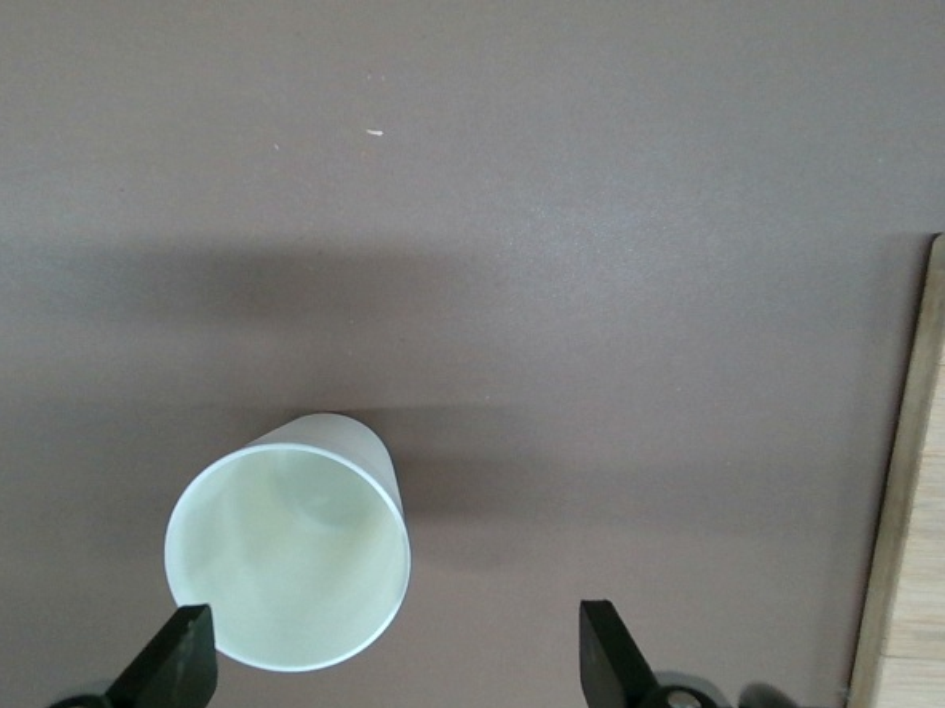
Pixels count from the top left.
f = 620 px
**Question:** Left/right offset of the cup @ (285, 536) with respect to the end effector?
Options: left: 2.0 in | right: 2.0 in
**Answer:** left: 2.0 in

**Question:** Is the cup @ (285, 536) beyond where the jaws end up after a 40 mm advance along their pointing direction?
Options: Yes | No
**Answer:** Yes

